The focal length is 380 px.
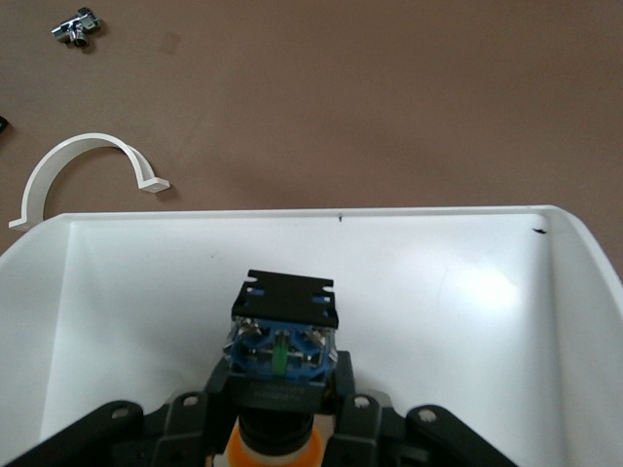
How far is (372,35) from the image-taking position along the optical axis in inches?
17.10

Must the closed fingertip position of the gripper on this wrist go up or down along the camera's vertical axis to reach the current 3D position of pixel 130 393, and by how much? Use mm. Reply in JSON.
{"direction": "down", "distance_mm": 25}

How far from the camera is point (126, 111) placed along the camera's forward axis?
0.476 meters

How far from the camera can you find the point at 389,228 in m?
0.179

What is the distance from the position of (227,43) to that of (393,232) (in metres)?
0.400

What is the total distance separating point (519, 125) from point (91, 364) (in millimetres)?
425

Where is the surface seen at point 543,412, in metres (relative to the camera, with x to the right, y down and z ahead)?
(0.099, 0.077, 0.161)

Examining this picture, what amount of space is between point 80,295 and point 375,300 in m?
0.158

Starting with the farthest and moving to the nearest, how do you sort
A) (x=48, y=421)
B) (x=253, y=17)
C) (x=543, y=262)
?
(x=253, y=17)
(x=48, y=421)
(x=543, y=262)

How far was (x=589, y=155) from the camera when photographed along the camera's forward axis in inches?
14.66

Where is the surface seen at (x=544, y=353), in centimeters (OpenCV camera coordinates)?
(10.1, 5.2, 16.4)

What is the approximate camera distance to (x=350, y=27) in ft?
1.446

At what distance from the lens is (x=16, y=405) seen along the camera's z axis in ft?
0.601

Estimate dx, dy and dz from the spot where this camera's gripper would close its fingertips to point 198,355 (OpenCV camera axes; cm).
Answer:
(-5.0, 0.3, 3.2)

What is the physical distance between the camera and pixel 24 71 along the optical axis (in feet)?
1.688

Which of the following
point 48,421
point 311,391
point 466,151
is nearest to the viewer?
point 311,391

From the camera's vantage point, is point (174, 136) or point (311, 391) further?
point (174, 136)

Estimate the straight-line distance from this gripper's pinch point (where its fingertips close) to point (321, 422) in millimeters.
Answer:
34

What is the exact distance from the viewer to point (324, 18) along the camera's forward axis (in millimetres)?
449

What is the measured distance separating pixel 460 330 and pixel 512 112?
0.311m

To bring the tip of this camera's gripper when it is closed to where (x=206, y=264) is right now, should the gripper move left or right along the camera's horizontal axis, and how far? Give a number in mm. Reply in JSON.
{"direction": "left", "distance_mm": 44}

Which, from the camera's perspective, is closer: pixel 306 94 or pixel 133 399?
pixel 133 399

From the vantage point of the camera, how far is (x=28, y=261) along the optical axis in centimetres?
18.8

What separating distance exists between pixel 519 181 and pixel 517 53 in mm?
144

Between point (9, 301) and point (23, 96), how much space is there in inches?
18.38

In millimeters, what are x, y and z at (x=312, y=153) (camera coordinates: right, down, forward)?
(-1, -92, 423)

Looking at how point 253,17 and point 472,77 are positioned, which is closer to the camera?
point 472,77
